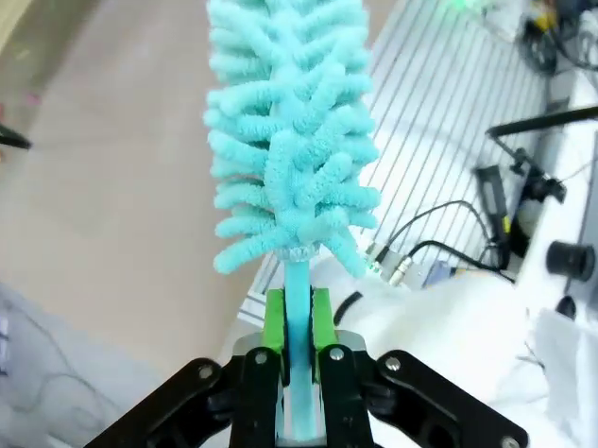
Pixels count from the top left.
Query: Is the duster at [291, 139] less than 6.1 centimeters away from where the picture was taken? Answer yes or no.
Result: no
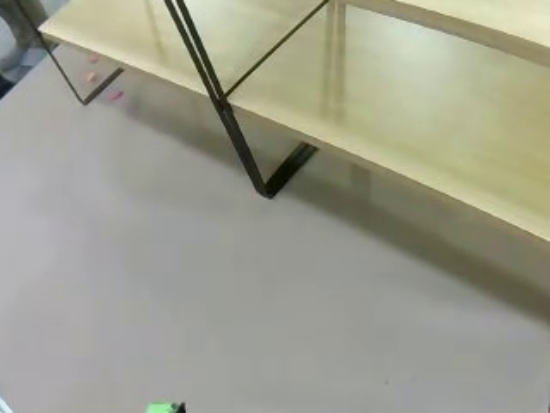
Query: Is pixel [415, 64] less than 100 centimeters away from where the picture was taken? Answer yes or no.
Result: yes
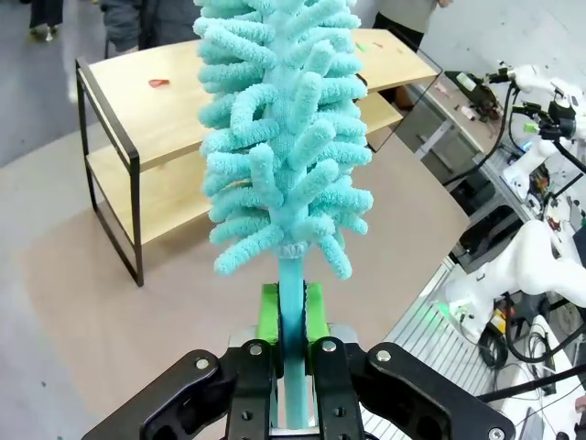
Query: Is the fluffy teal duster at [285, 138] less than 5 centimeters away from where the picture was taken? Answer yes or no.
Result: no
